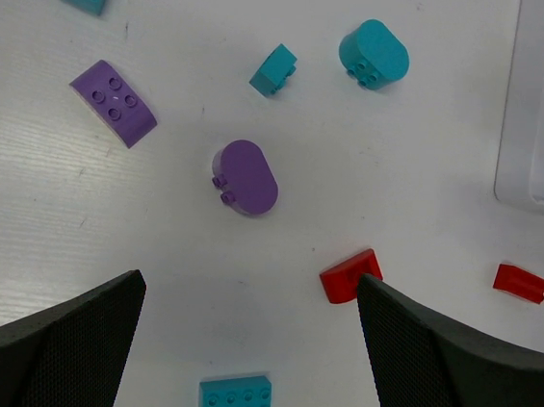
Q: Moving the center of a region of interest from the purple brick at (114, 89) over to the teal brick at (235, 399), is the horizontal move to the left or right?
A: right
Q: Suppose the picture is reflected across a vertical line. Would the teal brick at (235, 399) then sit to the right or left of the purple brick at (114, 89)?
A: left
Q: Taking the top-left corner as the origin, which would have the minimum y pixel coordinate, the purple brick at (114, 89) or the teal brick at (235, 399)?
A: the purple brick
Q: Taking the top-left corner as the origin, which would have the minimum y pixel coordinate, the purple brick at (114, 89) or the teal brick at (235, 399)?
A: the purple brick
